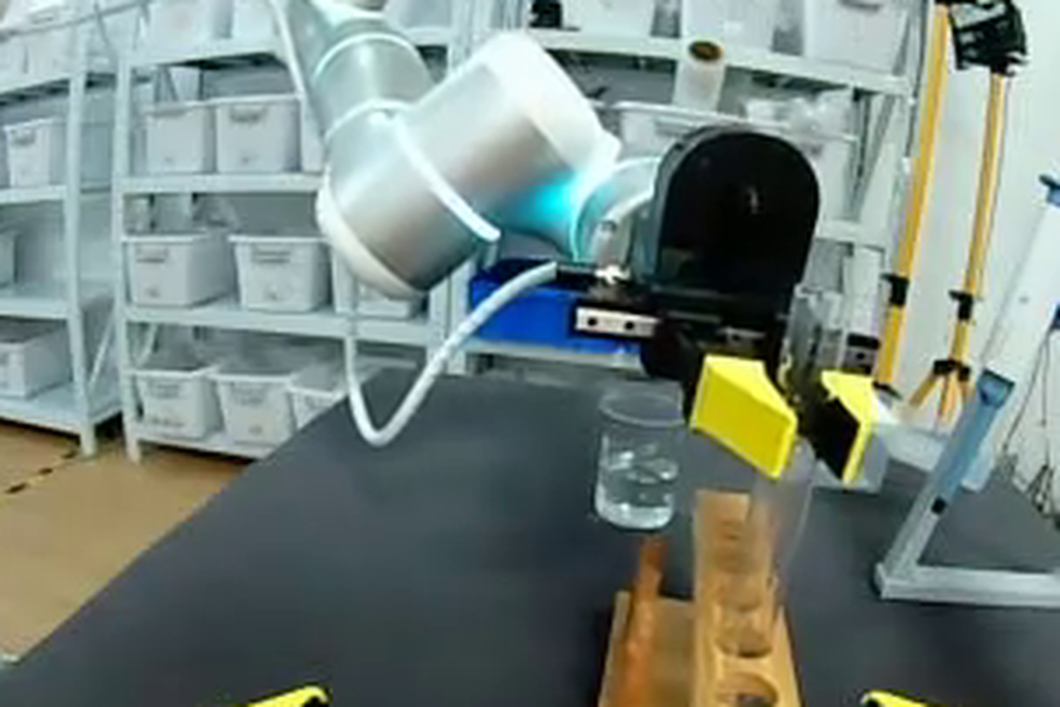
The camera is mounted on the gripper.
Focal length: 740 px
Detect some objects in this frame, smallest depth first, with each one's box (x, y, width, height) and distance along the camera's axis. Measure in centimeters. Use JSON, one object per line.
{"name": "white storage bin", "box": [210, 98, 91, 77], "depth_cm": 184.3}
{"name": "white storage bin", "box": [3, 116, 109, 73], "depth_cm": 185.3}
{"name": "white storage bin", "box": [140, 102, 77, 73], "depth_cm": 189.3}
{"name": "white storage bin", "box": [126, 231, 108, 77], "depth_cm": 197.1}
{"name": "white storage bin", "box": [231, 234, 98, 78], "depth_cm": 200.4}
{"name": "white storage bin", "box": [213, 360, 81, 88], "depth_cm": 209.8}
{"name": "white storage bin", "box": [133, 368, 87, 73], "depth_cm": 210.0}

